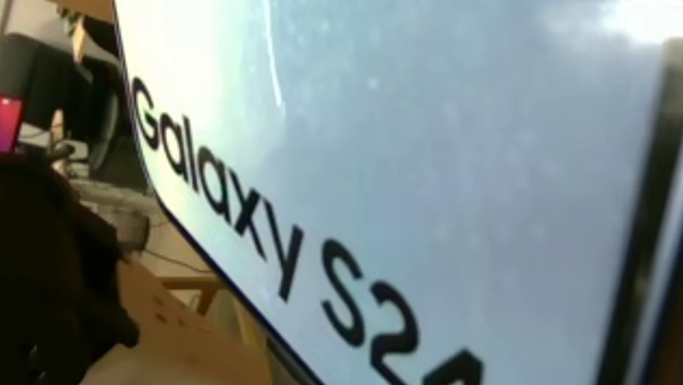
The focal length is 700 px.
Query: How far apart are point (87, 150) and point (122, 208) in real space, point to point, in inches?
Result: 14.5in.
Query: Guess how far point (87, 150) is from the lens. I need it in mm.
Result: 3343mm.
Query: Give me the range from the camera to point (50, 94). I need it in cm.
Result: 328.3cm.
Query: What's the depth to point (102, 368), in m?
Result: 0.275m.
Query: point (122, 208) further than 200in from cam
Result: No.
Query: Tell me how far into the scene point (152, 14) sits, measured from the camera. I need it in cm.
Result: 7.3cm.
